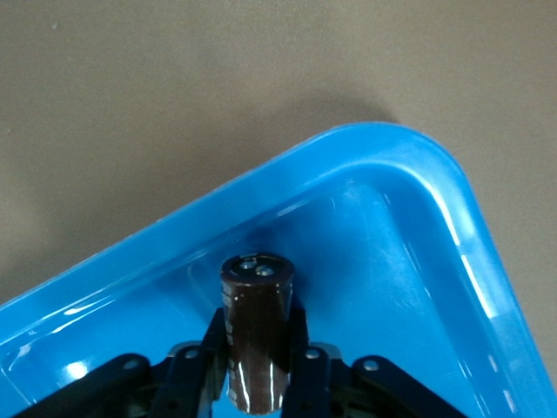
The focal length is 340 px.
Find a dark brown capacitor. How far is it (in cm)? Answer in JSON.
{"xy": [256, 280], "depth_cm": 12.5}
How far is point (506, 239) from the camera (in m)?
0.142
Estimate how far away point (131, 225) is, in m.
0.154
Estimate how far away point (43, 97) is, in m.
0.142
